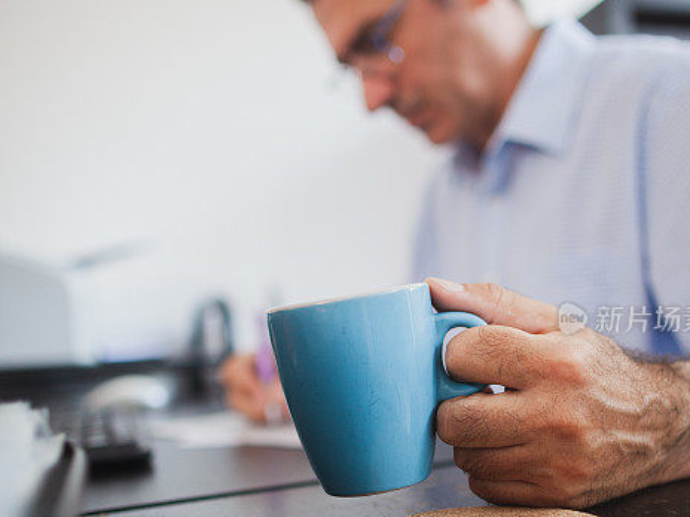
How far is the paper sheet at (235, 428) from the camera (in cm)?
97.8
